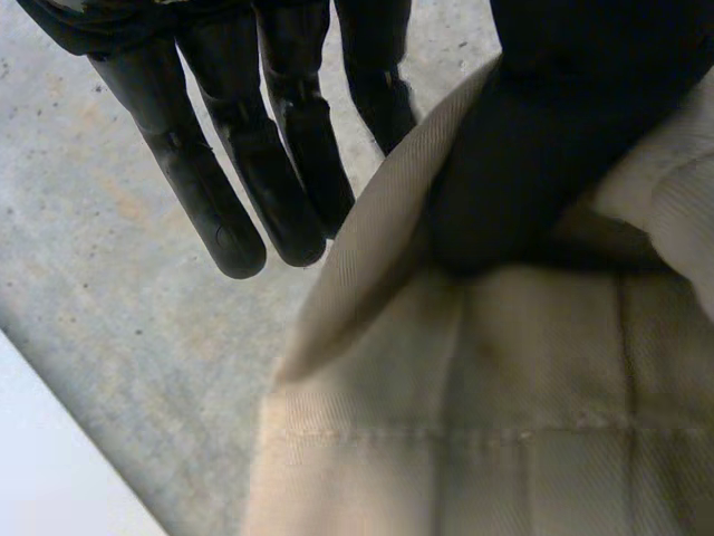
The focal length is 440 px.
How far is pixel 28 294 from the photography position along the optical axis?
0.544 metres

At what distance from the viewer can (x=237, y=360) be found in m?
0.504

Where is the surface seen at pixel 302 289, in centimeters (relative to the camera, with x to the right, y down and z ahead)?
(-6.3, 2.1, 50.3)

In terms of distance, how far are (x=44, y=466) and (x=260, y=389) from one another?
0.269 m

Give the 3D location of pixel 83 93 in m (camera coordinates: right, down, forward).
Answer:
(-0.354, -0.230, 0.558)

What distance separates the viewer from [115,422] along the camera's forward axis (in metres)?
0.514

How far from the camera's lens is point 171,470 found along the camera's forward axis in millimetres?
501

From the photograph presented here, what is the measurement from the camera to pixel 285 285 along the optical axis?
0.505 m

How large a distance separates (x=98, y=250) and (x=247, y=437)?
0.292m

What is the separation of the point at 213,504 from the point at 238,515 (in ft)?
0.101

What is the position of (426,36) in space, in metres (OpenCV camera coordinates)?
(0.081, -0.279, 0.516)

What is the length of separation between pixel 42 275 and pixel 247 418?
0.317 metres

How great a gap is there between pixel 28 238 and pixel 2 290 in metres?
0.073

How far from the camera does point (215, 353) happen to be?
1.666 feet

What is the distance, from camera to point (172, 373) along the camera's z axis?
512 mm

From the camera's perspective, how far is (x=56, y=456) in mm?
506

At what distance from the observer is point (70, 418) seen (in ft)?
1.700

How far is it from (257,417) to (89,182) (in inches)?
14.15
